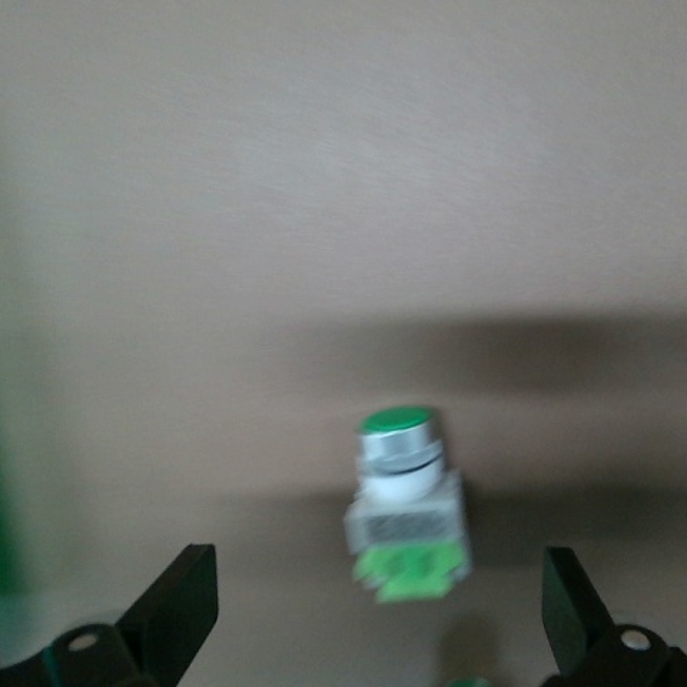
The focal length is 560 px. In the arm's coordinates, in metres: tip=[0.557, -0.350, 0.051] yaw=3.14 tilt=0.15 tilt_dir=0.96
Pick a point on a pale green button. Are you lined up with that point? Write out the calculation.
Pale green button: at (405, 501)
Spot straight below the gripper: (394, 509)
Offset right in the image ≈ 0.003 m
Offset up in the image ≈ 0.002 m
Image right, in the arm's axes = (cos(yaw), sin(yaw)) = (cos(3.14), sin(3.14)) = (-1.000, 0.002)
Image up, in the arm's axes = (-sin(yaw), cos(yaw)) = (-0.002, -1.000)
Move = offset right × image right + offset up × image up = 0.003 × (-1.000, 0.002) + 0.002 × (-0.002, -1.000) = (-0.003, -0.002) m
Goal = tip + move = (0.557, -0.350) + (-0.003, -0.002) = (0.554, -0.352) m
Distance to move = √((-0.003)² + (-0.002)²) = 0.004 m
Lined up (within 0.02 m)? 0.004 < 0.02, so yes
